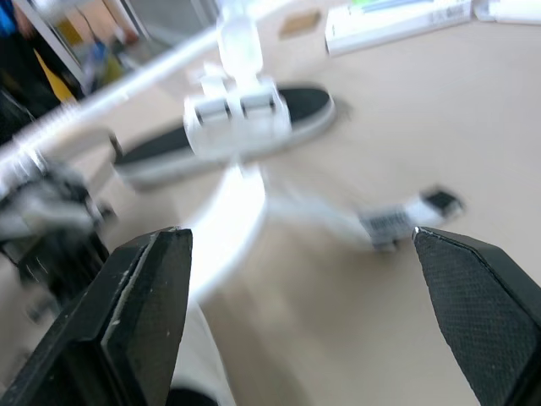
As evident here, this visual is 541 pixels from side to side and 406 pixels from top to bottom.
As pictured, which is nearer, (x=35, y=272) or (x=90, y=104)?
(x=35, y=272)

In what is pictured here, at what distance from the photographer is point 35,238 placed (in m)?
0.24

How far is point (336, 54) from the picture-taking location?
45.6 centimetres

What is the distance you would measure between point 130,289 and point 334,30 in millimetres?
461

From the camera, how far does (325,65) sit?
1.514 ft

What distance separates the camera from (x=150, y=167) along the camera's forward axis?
1.167ft

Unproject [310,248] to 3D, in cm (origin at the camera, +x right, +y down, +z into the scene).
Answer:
(2.9, 3.2, 24.4)

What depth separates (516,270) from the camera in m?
0.07

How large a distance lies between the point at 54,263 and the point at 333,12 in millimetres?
473

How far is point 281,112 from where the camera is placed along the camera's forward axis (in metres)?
0.32

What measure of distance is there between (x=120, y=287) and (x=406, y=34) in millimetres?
470

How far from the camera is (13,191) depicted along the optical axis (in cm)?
25.5

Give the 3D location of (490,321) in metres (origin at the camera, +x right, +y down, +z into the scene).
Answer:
(0.046, 0.024, 0.068)

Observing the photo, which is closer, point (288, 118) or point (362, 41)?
point (288, 118)

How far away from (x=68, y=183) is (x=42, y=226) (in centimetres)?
5.0

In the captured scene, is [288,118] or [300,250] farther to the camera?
[288,118]

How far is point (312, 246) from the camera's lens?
0.801ft

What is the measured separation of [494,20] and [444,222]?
307mm

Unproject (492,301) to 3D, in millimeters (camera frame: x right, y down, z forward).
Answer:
(46, 20, 68)

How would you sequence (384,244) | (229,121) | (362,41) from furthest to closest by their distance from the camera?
(362,41)
(229,121)
(384,244)

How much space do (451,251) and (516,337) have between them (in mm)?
25

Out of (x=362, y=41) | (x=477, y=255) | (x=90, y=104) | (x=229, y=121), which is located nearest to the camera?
(x=477, y=255)

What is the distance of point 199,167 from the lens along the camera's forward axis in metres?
0.35
